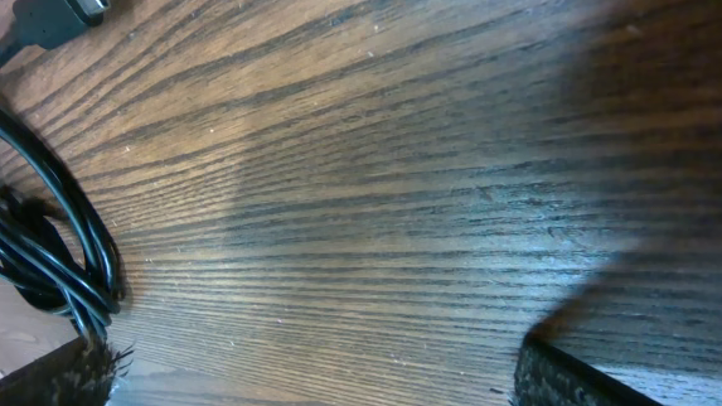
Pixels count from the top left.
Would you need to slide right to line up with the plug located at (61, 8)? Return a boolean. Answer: False
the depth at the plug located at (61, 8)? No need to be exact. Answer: ~10 cm.
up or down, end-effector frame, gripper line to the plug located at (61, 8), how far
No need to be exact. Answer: Up by 7 cm.
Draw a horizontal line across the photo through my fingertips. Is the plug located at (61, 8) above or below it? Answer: Above.
